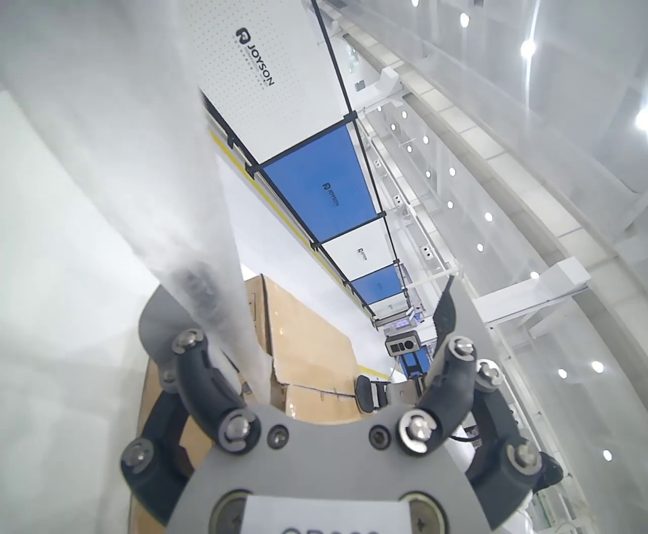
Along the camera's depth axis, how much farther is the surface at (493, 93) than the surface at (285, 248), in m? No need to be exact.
2.2

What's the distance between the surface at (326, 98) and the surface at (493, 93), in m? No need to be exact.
4.9

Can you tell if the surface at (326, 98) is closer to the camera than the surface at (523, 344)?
Yes

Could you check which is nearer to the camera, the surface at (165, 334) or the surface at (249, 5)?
surface at (165, 334)

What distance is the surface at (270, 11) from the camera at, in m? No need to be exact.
1.5

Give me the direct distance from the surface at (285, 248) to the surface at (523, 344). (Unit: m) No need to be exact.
6.3

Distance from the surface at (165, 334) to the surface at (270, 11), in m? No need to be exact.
2.3

